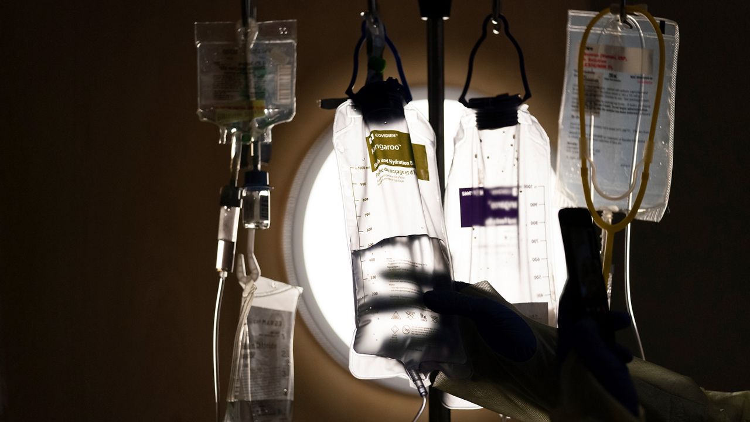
Q: How wide do my fingers need to spread to hold the covidien kangaroo iv bag seen at <394, 237>? Measure in meters. A rough figure will do. Tell me briefly.
A: I'd estimate 0.10 metres.
Q: If you stretched a string from the covidien kangaroo iv bag seen at <394, 237> straight to the iv bag seen at <505, 217>, how long would it be? Measure in meters. A rough figure will do. Tell me briefly.
A: That's roughly 0.17 metres.
Q: Longest side of the covidien kangaroo iv bag seen at <394, 237> — how long? Measure in meters. A rough figure will do. Tell me briefly.
A: It's 0.32 metres long.
Q: How wide does the hand have to open to take the iv bag seen at <505, 217>? Measure in meters. A rough figure will do. Tell me briefly.
A: Approximately 0.12 metres.
